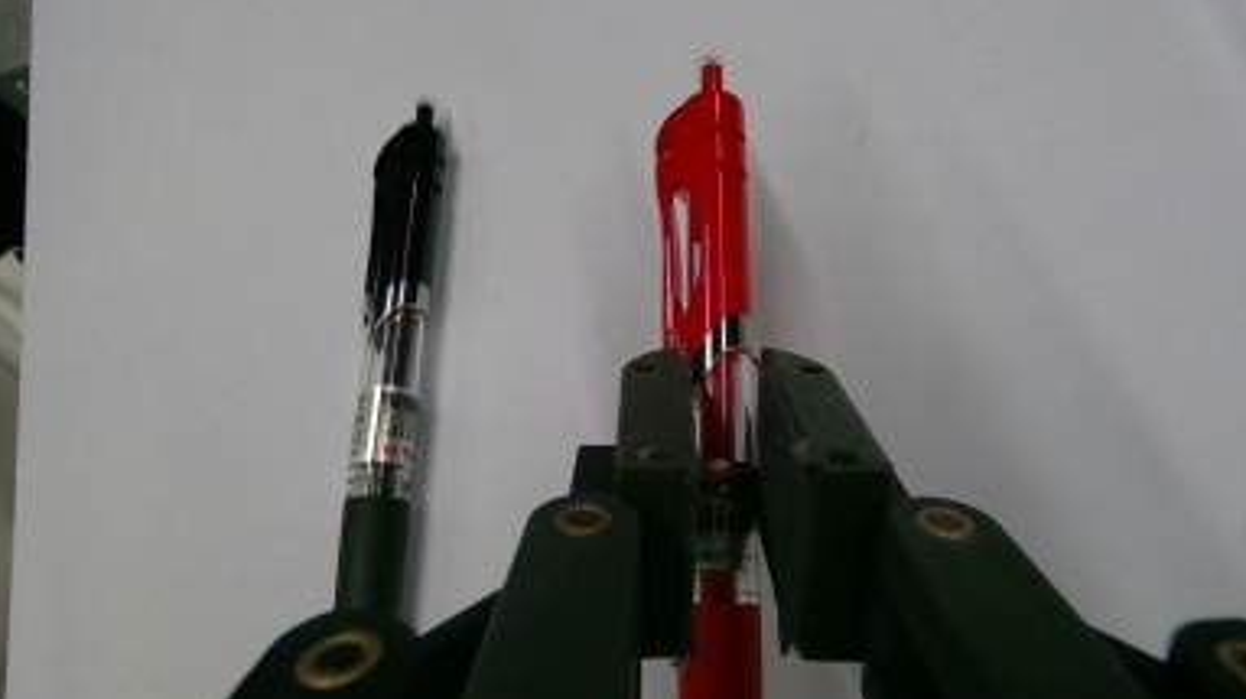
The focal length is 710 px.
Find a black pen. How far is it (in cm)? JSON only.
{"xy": [408, 170], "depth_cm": 16.0}
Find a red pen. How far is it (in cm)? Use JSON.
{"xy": [701, 141], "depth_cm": 10.7}
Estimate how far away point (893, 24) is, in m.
0.175
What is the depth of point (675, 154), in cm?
11.3
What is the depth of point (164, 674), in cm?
13.0
